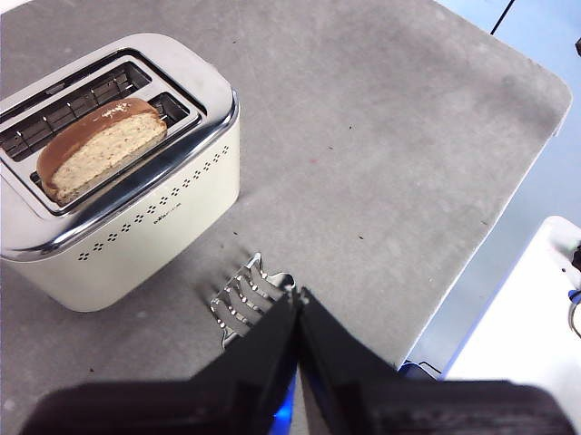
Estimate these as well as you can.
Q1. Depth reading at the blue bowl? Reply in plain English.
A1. I don't see a blue bowl.

Q2. Locate the bread with one point.
A2. (103, 148)

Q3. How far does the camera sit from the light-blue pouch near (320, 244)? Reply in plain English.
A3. I can't see the light-blue pouch here.

Q4. Find a toaster. Give the pixel, then the depth in centimeters.
A4. (137, 227), 37.6 cm

